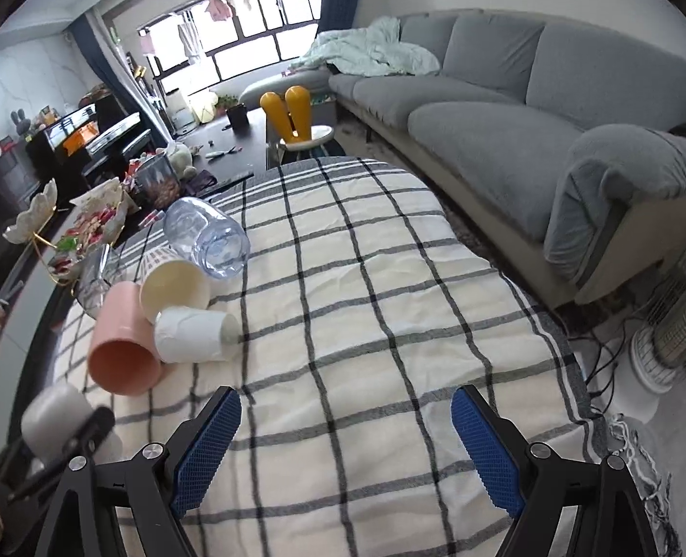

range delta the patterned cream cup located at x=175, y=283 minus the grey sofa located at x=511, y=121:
-45.0 cm
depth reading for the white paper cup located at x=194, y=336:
20.8 cm
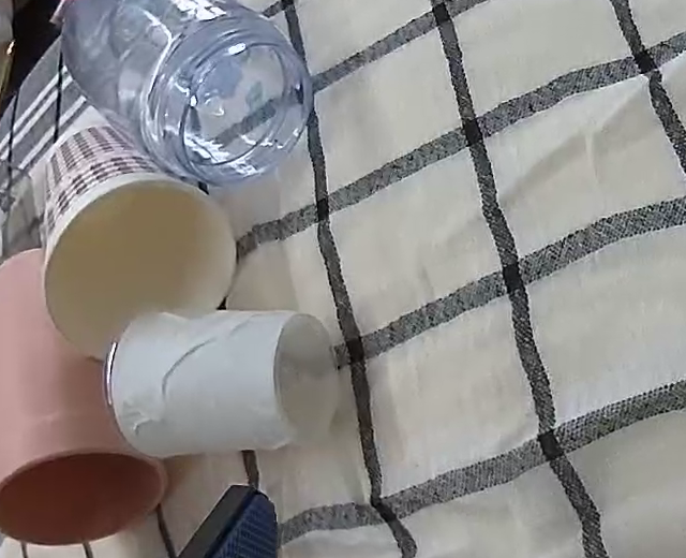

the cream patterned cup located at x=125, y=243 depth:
21.4 cm
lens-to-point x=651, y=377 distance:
15.1 cm
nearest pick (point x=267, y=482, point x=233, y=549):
point x=233, y=549
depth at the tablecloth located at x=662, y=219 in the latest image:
16.0 cm
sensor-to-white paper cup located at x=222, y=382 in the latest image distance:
18.4 cm
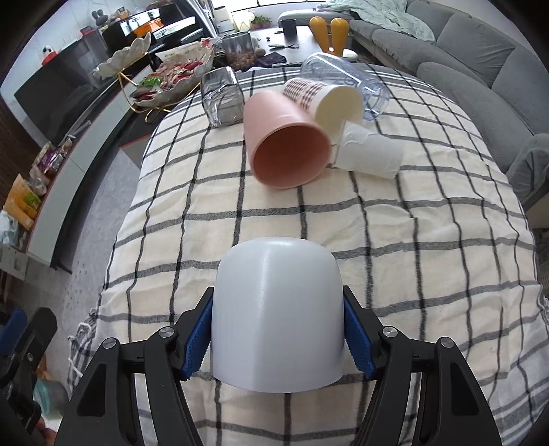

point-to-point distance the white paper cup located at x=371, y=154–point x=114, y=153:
182.0 cm
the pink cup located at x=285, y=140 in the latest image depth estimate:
19.2 cm
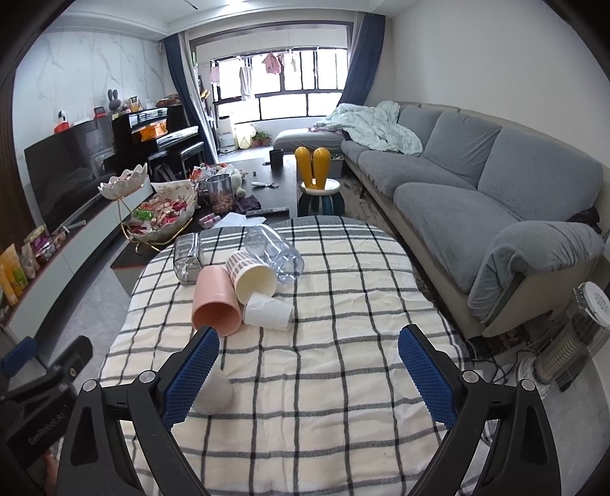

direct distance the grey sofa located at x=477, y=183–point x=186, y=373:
163.4 cm
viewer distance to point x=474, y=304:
53.8 cm
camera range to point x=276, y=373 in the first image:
21.5 cm
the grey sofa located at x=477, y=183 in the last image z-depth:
114.5 cm
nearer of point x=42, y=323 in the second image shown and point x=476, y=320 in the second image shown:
point x=476, y=320 in the second image shown
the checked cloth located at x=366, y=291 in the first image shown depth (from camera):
25.5 cm
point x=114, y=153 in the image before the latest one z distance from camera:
120.7 cm
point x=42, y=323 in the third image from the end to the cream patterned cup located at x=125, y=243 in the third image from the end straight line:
5.2 cm
